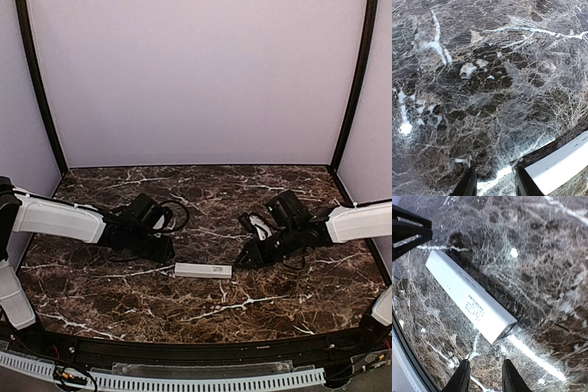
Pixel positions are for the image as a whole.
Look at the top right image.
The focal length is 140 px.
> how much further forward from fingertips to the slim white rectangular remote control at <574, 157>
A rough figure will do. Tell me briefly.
2 centimetres more.
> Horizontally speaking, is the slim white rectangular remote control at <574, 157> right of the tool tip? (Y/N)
Y.
